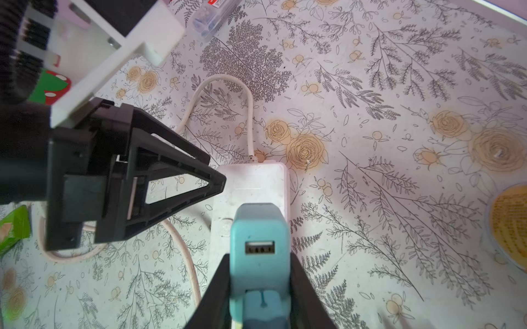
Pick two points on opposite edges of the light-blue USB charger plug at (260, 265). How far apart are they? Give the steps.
Real span ≈ 2.5 cm
Endpoints: (229, 265), (290, 265)
Apparent span = 290 − 229 = 61 px
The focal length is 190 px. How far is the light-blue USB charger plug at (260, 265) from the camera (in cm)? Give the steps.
Distance = focal length × real span ÷ apparent span = 190 × 2.5 ÷ 61 = 7.8 cm
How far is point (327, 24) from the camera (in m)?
0.25
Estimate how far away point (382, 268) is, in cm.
16.9
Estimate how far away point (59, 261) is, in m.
0.26
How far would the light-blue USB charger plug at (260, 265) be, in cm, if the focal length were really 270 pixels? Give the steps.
Distance = focal length × real span ÷ apparent span = 270 × 2.5 ÷ 61 = 11.1 cm
